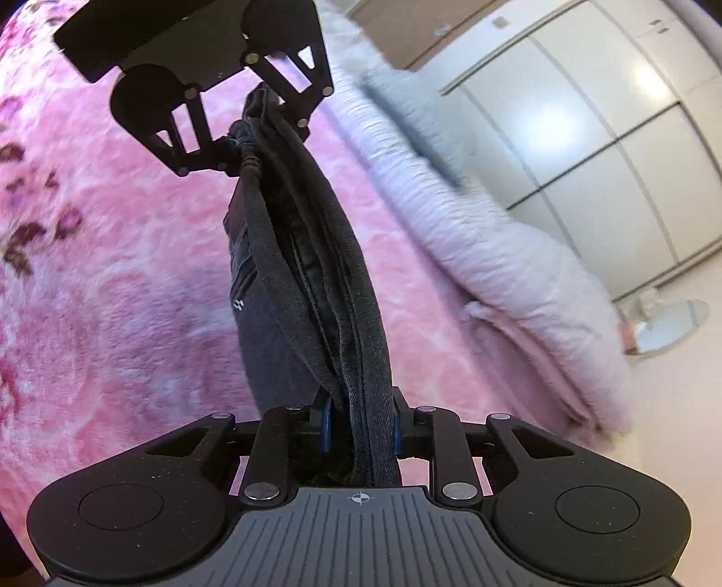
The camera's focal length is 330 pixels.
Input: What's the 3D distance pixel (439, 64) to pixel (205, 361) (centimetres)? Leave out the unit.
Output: 232.0
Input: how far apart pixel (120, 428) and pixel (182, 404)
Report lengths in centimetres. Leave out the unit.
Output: 7.0
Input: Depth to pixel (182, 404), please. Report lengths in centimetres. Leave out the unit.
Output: 28.4
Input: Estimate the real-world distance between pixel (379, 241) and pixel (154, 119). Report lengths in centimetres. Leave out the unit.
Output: 52.1
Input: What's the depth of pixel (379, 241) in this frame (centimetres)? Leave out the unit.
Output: 63.1
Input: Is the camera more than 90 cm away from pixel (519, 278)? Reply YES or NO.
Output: NO
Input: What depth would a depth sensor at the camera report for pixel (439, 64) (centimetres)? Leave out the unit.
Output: 173.1
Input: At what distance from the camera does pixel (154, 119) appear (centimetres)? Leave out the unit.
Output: 13.9
